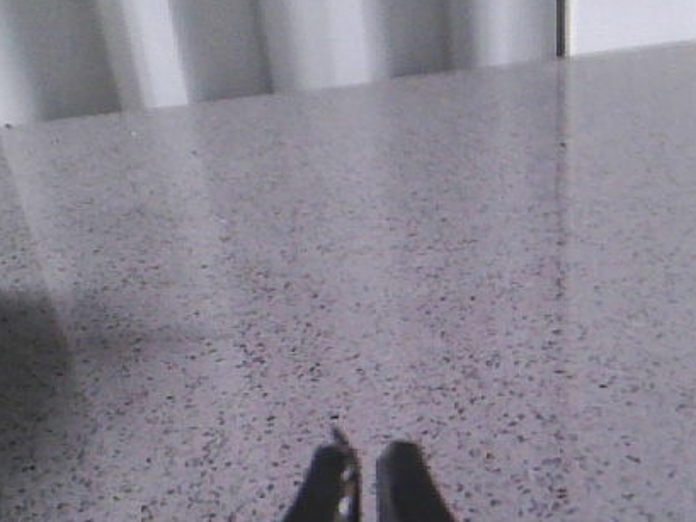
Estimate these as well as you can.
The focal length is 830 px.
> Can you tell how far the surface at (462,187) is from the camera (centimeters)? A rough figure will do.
About 43 centimeters.
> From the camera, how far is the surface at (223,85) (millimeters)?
About 661 millimeters.
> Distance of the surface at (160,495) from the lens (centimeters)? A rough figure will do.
About 24 centimeters.
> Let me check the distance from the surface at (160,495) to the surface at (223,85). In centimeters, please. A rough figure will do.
About 47 centimeters.
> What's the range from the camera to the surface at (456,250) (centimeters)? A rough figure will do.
About 36 centimeters.
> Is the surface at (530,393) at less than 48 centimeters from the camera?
Yes.
